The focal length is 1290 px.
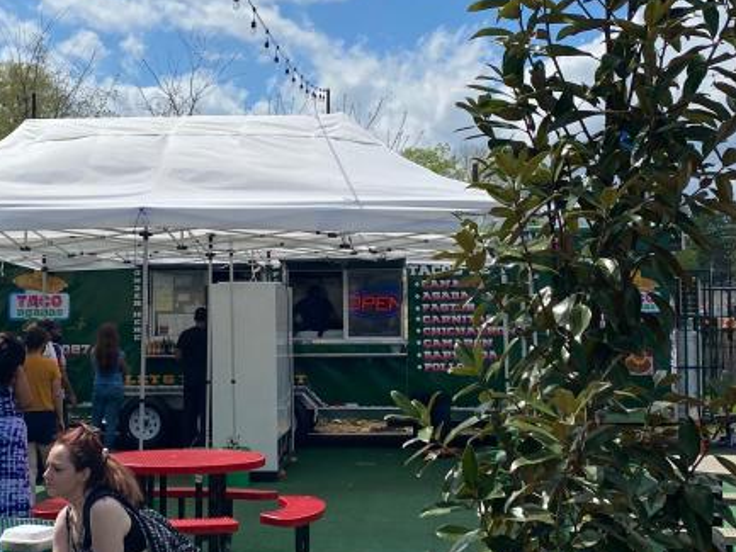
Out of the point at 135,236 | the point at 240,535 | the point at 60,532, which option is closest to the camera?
the point at 60,532

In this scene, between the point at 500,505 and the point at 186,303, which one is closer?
the point at 500,505

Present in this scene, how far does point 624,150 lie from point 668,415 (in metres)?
0.64

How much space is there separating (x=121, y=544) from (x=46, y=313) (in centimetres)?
1069

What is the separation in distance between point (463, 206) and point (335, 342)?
481 centimetres

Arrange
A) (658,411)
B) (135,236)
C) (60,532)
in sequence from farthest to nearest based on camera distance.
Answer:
(135,236) > (60,532) > (658,411)

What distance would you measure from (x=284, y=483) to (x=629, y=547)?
9266 millimetres

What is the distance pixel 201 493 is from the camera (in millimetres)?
8595

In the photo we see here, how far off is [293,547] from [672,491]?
6126mm

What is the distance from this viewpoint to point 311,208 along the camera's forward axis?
32.7 ft

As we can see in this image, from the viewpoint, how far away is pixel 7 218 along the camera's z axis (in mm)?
9960

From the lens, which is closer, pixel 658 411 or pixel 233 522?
pixel 658 411

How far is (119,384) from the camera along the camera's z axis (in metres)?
11.7

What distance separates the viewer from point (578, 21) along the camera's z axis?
3179 mm

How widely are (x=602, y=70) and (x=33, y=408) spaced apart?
24.9ft

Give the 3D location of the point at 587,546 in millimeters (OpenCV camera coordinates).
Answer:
(480, 595, 2918)

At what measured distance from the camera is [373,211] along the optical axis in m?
9.87

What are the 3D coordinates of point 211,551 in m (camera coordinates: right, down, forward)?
(-0.99, 1.74, 8.17)

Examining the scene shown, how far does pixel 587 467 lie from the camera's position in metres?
3.00

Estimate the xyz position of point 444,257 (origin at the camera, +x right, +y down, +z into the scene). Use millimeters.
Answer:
(185, -47, 3187)

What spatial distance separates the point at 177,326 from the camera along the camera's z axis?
1474 cm

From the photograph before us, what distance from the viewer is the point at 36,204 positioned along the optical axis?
10.1 m

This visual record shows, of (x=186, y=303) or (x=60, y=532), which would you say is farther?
(x=186, y=303)
